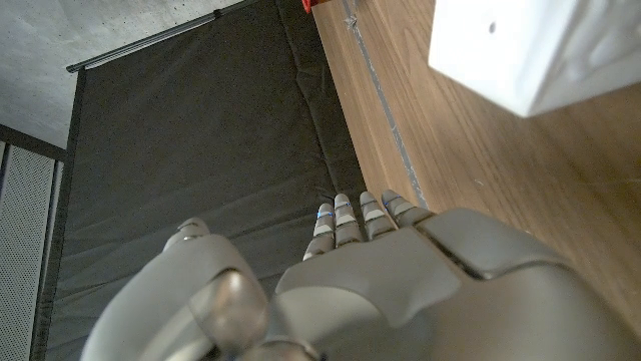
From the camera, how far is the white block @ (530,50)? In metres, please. 0.064 m
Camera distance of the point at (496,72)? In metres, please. 0.075 m
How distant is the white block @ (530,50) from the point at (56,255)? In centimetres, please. 96.1 cm
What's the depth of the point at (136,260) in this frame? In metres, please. 0.572 m
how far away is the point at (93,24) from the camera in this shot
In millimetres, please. 822 mm
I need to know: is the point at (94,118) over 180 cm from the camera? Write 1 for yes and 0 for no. 0
